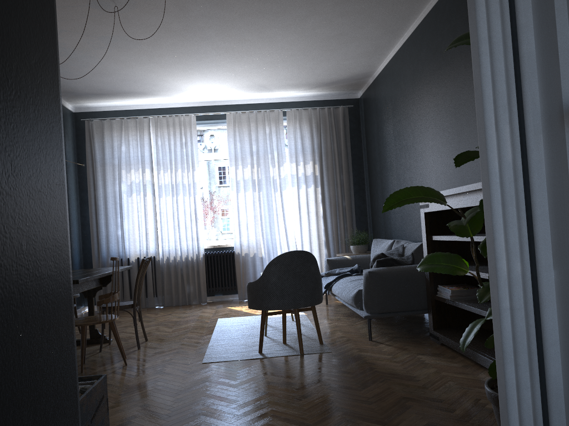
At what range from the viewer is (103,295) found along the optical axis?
4.14 meters

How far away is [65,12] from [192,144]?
120 inches

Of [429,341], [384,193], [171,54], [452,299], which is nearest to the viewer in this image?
[452,299]

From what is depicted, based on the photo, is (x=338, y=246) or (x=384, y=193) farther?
(x=338, y=246)

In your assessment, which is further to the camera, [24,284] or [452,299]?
[452,299]

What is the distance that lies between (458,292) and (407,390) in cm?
105

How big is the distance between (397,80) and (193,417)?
449 centimetres

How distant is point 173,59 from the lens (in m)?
5.56

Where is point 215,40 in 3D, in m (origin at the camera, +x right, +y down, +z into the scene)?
(-0.71, -1.88, 5.13)

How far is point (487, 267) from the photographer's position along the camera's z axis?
3.42 meters

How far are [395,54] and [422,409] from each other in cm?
437

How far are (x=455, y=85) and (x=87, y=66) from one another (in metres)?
4.01

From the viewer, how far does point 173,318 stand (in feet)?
19.7

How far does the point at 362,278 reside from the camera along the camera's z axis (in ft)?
17.0

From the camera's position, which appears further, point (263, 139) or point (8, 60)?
point (263, 139)

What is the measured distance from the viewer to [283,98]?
295 inches

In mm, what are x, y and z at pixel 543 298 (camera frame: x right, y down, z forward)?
(372, 112, 708)

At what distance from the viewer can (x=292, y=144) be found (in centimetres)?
733

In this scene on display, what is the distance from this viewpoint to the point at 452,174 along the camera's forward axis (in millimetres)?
4382

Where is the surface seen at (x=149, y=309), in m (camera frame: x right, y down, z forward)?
(-1.92, 1.26, 7.00)

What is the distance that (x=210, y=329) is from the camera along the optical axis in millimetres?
5141

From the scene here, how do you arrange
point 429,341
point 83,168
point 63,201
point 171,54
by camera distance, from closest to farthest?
point 63,201 < point 429,341 < point 171,54 < point 83,168

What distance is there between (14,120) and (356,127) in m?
6.53
